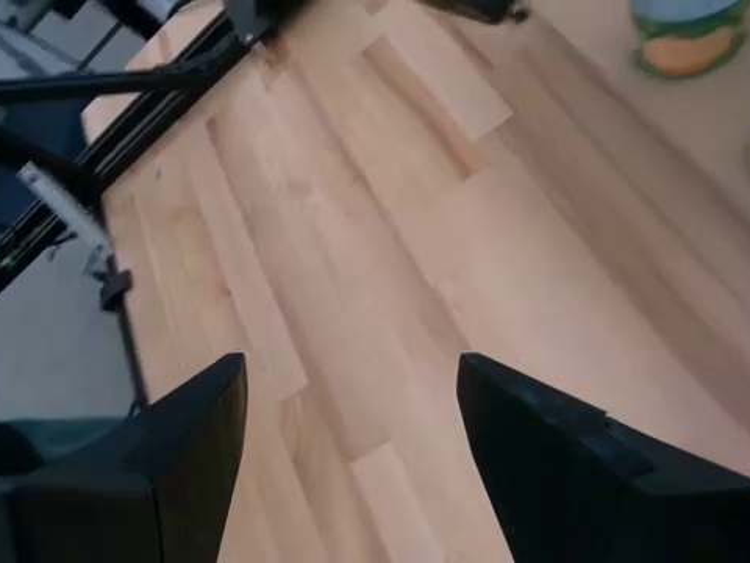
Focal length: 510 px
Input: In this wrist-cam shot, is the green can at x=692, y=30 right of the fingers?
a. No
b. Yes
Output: b
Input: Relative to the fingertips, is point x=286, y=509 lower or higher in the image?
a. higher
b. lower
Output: b
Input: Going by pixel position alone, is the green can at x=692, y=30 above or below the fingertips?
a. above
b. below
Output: a
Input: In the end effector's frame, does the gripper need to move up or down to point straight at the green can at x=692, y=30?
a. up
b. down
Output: a
